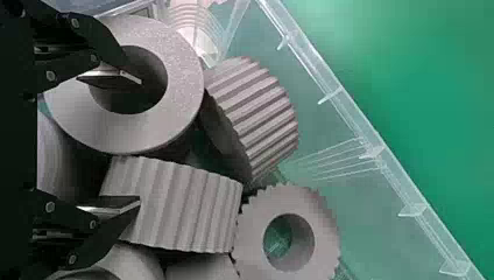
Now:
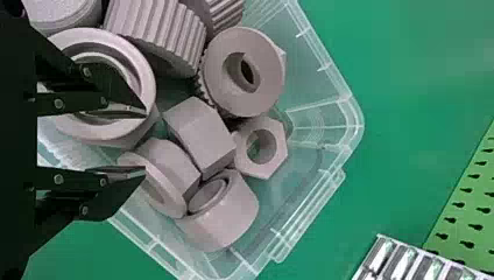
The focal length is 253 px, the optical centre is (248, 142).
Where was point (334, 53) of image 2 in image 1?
[430, 186]
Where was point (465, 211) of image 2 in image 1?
out of view
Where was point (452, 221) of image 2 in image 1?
out of view
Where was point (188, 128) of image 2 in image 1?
out of view
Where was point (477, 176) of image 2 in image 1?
out of view
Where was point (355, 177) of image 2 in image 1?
out of view
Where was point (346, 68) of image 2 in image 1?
[450, 206]
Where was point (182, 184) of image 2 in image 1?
out of view
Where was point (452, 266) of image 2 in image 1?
out of view
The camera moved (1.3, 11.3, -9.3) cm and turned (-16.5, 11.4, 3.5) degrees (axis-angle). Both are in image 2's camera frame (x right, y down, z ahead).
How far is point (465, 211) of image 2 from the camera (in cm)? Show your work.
Same point in image 1: out of view, so can't triangulate
Estimated depth ~ 60.8 cm
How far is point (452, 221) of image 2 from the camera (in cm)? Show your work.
Same point in image 1: out of view, so can't triangulate
Estimated depth ~ 61.7 cm
